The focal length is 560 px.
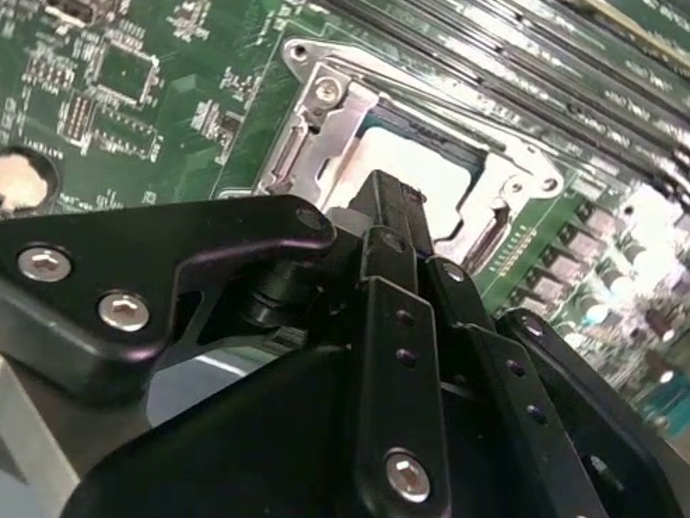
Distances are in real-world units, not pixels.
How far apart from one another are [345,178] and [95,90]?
84mm

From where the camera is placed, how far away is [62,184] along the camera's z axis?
190 millimetres

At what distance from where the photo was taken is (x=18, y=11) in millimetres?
161

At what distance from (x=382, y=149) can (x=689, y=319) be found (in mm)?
148

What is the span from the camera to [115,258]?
0.08 meters

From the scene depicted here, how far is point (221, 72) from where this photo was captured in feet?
0.56

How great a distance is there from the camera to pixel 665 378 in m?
0.22

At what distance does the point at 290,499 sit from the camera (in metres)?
0.06

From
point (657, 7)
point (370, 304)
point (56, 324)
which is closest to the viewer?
point (56, 324)

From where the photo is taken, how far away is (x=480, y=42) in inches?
6.44

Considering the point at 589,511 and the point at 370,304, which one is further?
the point at 370,304

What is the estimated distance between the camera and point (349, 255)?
0.392ft

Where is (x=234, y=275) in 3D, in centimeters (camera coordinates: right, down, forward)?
(-2.1, 0.3, 10.6)

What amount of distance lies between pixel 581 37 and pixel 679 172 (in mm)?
57

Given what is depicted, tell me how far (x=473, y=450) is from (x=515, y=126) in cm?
12.4

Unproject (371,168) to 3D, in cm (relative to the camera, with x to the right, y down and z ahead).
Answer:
(0.9, -2.9, 17.9)

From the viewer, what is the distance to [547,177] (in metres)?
0.19

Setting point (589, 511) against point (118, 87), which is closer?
point (589, 511)

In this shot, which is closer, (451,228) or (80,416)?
(80,416)

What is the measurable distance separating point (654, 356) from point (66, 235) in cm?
23.1

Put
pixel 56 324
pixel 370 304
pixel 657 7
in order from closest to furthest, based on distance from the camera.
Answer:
pixel 56 324 < pixel 370 304 < pixel 657 7

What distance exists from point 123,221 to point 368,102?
4.07 inches

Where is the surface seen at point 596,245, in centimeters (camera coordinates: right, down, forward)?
(9.0, -0.5, 19.6)
